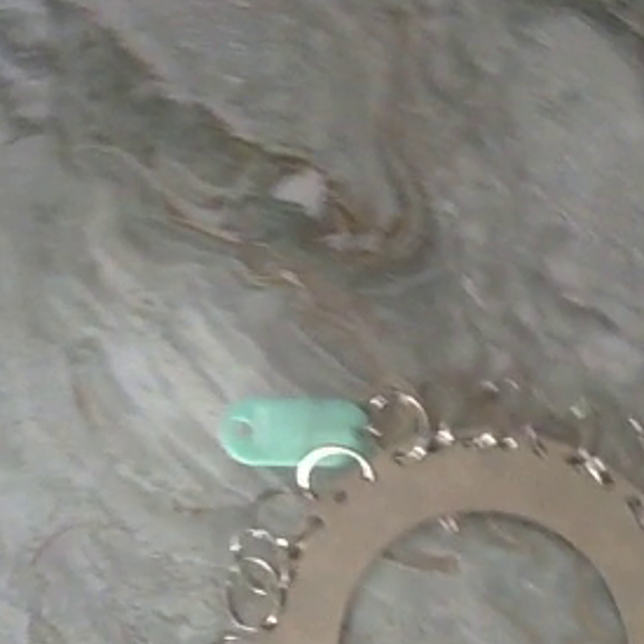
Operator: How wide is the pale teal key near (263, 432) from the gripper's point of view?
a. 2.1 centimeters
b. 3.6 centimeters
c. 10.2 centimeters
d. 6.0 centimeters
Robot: a
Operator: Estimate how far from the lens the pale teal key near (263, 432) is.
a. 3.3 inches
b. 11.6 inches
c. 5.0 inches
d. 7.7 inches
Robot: b
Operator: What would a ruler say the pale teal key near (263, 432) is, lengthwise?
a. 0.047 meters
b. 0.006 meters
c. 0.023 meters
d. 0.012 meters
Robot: a
